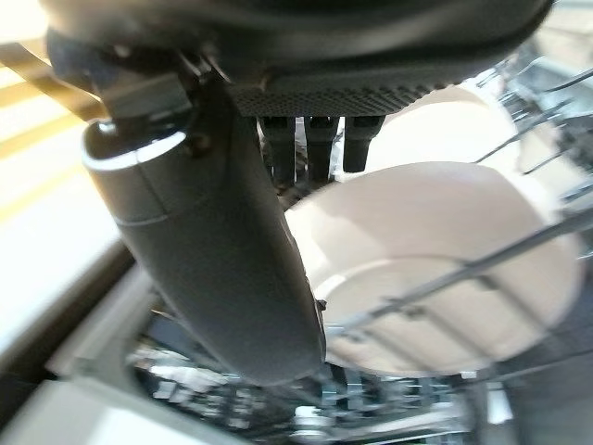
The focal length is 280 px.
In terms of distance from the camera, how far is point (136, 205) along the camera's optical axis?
0.178 feet

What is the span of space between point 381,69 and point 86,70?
52mm

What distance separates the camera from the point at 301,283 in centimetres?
8.7

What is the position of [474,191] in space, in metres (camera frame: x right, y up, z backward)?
(0.089, 0.020, -0.139)

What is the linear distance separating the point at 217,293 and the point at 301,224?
2.57 inches

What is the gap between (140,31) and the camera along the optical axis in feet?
0.14

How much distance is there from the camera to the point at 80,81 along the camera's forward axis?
0.161ft

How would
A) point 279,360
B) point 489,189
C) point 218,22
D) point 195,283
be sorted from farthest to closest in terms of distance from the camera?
point 489,189 > point 279,360 > point 195,283 > point 218,22

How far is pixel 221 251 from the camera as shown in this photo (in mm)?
63

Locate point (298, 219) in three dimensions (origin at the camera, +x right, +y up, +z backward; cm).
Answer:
(0.2, 0.6, -13.5)

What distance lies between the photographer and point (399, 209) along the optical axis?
115 millimetres

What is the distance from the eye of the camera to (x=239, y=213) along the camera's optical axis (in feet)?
0.20

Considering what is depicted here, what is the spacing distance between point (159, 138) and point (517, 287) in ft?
0.65

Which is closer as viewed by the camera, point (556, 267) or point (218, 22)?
point (218, 22)

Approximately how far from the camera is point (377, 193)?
114 mm

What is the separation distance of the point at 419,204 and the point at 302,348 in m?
0.07

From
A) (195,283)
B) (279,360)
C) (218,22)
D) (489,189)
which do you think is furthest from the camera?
(489,189)

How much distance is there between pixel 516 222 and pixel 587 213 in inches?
1.32

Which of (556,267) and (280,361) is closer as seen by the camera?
(280,361)

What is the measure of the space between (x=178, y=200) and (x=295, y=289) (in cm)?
4.4

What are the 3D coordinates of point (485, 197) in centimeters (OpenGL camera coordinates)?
(9.5, 1.7, -14.0)

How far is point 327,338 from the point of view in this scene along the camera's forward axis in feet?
0.64

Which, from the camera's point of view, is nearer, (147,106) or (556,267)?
(147,106)
